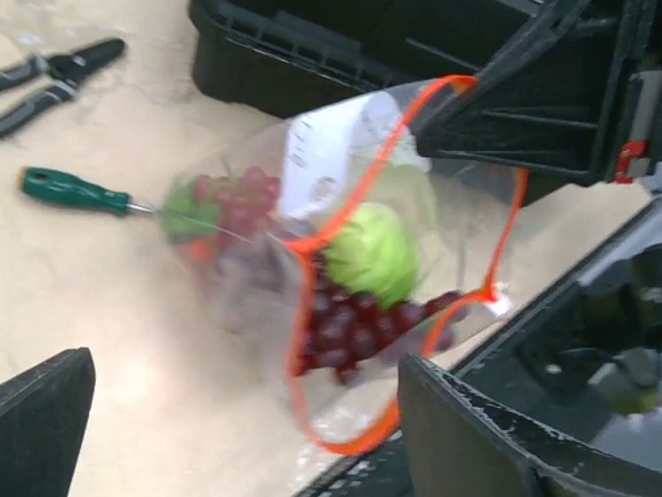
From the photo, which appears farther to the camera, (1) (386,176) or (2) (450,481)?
(1) (386,176)

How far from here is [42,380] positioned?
0.355ft

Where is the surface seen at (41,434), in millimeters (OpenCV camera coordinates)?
(-58, 37, 106)

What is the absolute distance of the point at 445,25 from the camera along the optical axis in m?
0.442

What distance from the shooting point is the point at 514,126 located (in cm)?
26.4

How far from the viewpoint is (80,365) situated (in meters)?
0.129

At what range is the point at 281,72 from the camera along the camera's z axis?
1.573 feet

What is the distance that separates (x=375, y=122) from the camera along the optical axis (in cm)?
28.8

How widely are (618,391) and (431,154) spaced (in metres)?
0.426

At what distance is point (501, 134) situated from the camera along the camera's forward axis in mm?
268

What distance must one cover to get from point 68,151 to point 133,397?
0.218 meters

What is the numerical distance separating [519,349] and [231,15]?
404 mm

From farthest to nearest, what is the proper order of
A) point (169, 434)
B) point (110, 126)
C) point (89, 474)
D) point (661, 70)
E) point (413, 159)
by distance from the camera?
point (110, 126) → point (169, 434) → point (89, 474) → point (413, 159) → point (661, 70)

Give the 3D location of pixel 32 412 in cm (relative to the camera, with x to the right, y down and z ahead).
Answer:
(-5.8, 3.1, 10.2)

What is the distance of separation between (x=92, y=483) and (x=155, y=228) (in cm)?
20.7

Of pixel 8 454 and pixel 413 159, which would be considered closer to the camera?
pixel 8 454

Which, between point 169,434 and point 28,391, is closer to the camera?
point 28,391

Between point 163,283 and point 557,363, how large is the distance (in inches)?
15.28

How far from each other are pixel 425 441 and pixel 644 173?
0.176 m

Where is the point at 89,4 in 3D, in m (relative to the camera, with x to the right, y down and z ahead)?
(-0.234, -0.236, 0.531)

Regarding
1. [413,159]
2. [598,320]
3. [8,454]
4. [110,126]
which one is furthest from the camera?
[598,320]

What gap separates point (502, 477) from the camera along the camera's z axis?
84 millimetres

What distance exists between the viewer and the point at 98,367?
41.5cm
